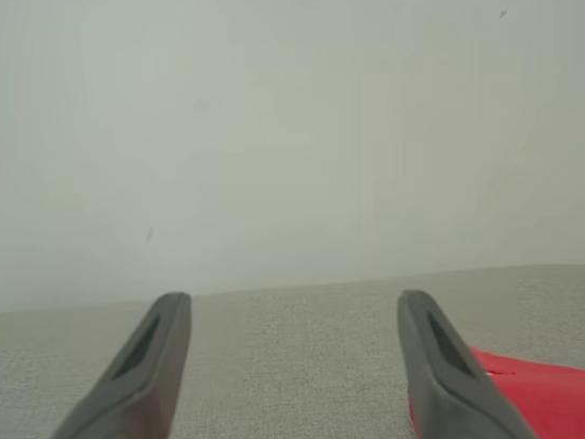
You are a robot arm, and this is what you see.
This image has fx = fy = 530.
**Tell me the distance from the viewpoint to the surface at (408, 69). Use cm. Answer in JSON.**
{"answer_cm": 50.0}

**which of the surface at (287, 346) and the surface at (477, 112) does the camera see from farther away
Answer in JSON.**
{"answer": "surface at (477, 112)"}

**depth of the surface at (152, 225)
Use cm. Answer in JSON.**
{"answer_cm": 55.3}

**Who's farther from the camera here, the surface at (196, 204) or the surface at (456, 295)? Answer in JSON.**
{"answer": "surface at (196, 204)"}

